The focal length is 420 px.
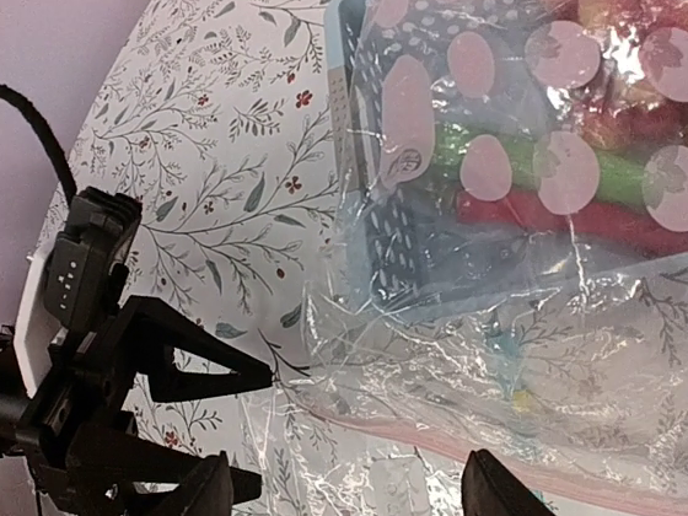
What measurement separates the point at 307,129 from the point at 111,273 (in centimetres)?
22.1

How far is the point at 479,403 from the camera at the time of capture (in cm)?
22.8

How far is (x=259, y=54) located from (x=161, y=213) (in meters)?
0.182

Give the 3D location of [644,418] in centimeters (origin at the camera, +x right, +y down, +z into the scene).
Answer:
(17.1, 9.1, 18.4)

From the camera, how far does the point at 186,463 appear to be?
14.1cm

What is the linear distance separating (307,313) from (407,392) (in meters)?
0.088

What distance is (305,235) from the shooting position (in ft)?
0.994

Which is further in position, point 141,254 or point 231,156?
point 141,254

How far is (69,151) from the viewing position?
545 mm

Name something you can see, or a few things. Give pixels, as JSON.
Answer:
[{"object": "food", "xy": [609, 179]}]

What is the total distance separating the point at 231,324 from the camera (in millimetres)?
314

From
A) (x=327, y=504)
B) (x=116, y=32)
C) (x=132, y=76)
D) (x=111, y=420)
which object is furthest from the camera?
(x=116, y=32)

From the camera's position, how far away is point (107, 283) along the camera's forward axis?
0.141m

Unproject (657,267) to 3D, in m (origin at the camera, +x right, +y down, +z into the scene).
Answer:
(0.125, 0.004, 0.135)

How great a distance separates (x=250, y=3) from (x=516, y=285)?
0.426 meters

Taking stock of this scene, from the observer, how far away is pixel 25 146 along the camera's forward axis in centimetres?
48.2

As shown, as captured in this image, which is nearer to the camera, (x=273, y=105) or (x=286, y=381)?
(x=286, y=381)

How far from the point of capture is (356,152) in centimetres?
20.2
